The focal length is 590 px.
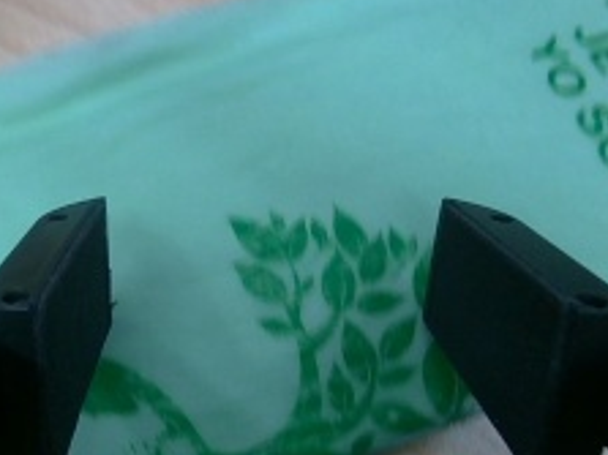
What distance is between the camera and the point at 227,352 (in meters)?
0.11

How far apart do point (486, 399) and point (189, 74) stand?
0.09 meters

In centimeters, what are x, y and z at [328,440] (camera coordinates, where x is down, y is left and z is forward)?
(3.7, -0.4, 10.4)

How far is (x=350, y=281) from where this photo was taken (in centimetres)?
11.7

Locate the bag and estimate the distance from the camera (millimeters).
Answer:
(344,137), 130 millimeters

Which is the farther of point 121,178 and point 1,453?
point 121,178

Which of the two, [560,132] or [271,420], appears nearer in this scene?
[271,420]

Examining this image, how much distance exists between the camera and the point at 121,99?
127mm

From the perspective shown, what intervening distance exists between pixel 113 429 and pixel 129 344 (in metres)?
0.01

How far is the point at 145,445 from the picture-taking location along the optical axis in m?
0.10

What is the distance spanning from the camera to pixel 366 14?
0.14 metres

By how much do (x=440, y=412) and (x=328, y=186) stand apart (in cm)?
4.8

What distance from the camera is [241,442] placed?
4.02 inches

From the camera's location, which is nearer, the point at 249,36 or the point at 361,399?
the point at 361,399

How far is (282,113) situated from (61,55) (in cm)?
5.3

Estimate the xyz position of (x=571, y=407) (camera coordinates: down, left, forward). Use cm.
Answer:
(2.1, -3.1, 7.5)

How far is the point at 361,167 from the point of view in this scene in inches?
5.00

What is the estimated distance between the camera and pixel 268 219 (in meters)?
0.12
